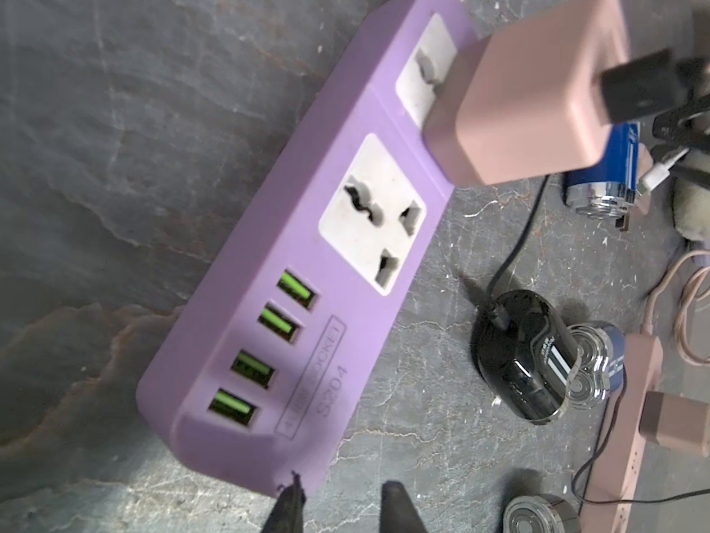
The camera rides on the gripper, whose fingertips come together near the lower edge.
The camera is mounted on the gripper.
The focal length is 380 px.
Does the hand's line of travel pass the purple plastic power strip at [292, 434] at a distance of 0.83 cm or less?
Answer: No.
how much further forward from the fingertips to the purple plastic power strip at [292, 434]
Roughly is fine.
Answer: 1 cm.
